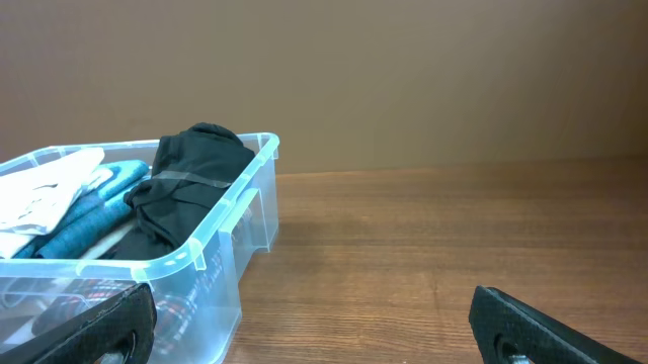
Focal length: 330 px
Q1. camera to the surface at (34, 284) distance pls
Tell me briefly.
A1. That's 0.241 meters.

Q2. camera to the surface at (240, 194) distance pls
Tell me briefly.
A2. That's 0.311 meters.

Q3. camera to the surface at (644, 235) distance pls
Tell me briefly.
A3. That's 0.384 meters.

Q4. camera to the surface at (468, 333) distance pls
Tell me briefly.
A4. That's 0.291 meters.

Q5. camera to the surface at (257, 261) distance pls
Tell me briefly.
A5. That's 0.414 meters.

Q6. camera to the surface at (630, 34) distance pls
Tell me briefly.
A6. That's 0.495 meters.

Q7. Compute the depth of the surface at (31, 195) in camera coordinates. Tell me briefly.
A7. Roughly 0.323 meters from the viewpoint.

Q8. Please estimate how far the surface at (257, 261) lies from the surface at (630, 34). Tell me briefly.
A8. Best guess: 0.642 meters.

